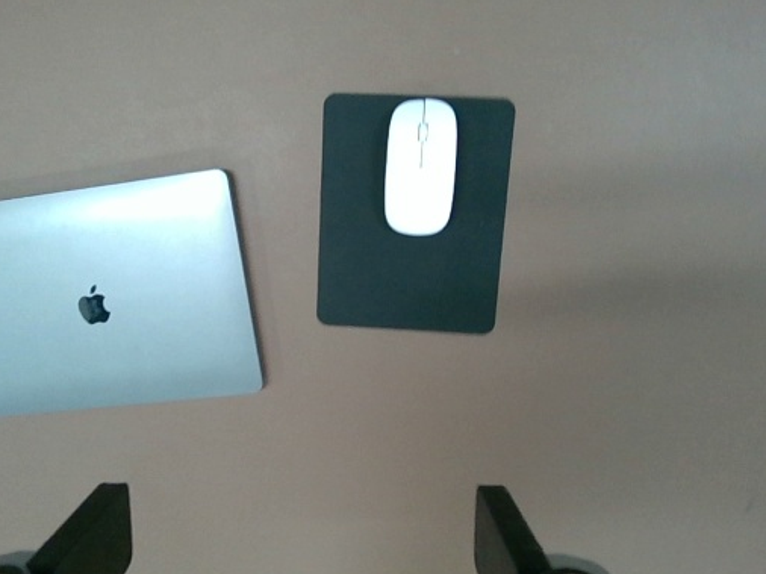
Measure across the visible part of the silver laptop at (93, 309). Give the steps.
Physical span ~ 21.2 cm
Opposite edges: (76, 191), (107, 405)
Span in pixels = sqrt((107 - 76)**2 + (405 - 191)**2) = 216 px
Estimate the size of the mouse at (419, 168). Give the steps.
Physical span ~ 11.6 cm
Opposite edges: (416, 236), (424, 98)
Span in pixels = sqrt((424 - 416)**2 + (236 - 98)**2) = 138 px
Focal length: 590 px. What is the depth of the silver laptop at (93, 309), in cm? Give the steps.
Depth = focal length * physical span / span in pixels = 590 * 21.2 / 216 = 57.9 cm
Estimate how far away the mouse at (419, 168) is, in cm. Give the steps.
Depth = focal length * physical span / span in pixels = 590 * 11.6 / 138 = 49.6 cm
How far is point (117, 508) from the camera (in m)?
0.142
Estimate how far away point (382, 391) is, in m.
0.565
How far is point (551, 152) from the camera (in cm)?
50.6
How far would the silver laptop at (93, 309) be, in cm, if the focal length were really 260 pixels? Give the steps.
Depth = focal length * physical span / span in pixels = 260 * 21.2 / 216 = 25.5 cm
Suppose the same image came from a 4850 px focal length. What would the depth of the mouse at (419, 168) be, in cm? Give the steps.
Depth = focal length * physical span / span in pixels = 4850 * 11.6 / 138 = 407.7 cm
